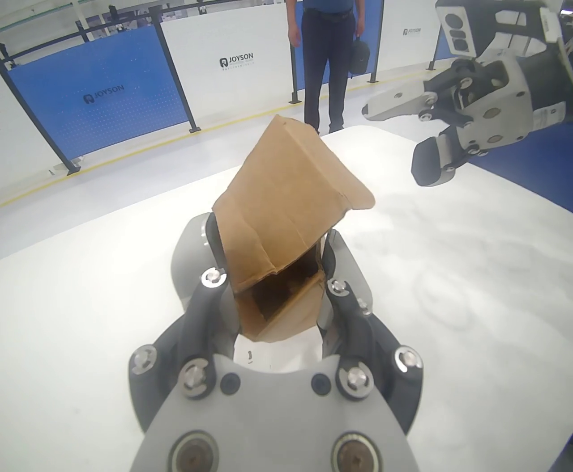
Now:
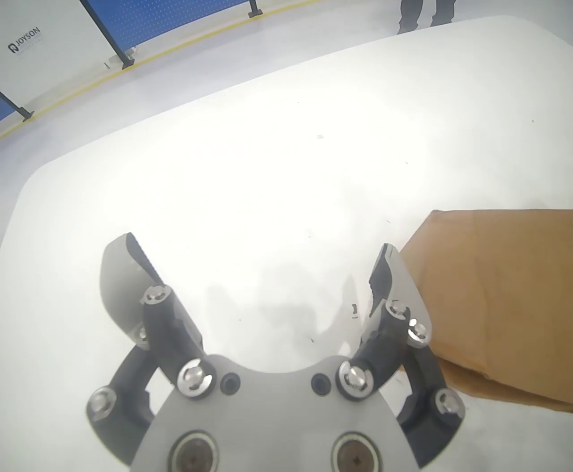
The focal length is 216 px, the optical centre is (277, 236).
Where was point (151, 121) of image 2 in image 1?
[86, 225]
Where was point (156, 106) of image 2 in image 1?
[100, 207]
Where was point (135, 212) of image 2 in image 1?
[61, 307]
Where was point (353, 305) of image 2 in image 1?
[249, 351]
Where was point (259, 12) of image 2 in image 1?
[198, 129]
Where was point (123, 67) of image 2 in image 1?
[68, 173]
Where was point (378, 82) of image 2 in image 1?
hidden
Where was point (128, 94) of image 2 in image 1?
[71, 197]
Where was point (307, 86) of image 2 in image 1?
[217, 190]
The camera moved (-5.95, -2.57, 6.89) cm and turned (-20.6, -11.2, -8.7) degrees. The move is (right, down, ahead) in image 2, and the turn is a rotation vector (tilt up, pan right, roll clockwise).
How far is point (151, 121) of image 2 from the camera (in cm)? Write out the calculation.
In image 1: (86, 225)
Lens distortion: too large to triangulate
Depth ≈ 36.2 cm
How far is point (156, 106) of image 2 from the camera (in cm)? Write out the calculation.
In image 1: (100, 207)
Lens distortion: too large to triangulate
Depth ≈ 180.8 cm
